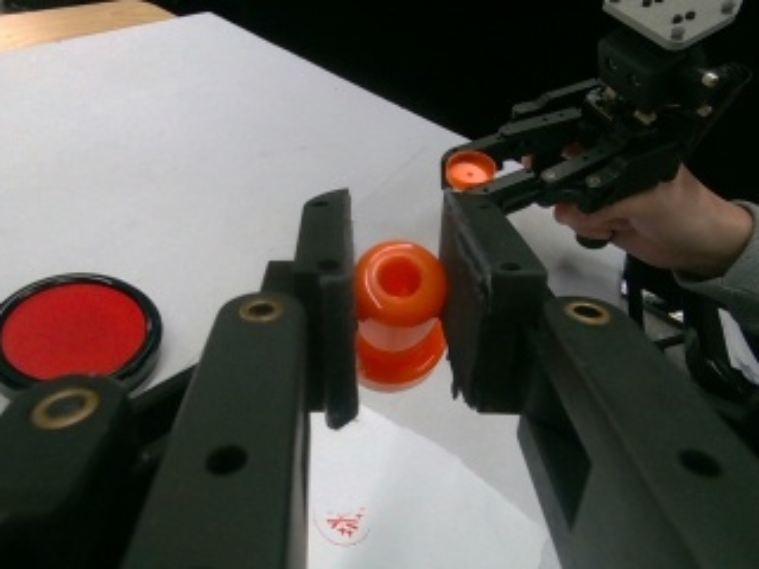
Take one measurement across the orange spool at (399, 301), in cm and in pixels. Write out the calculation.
True span ≈ 3.0 cm
Endpoints: (399, 243), (399, 387)
Span in the image = 387 - 243 = 144 px
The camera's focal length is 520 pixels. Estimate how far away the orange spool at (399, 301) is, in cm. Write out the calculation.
Distance = focal length · true span / span in the image = 520 · 3.0 / 144 = 10.8 cm
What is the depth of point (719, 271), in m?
0.328
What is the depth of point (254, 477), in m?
0.049
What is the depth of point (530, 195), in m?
0.274
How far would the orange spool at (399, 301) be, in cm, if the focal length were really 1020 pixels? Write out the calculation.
Distance = focal length · true span / span in the image = 1020 · 3.0 / 144 = 21.2 cm
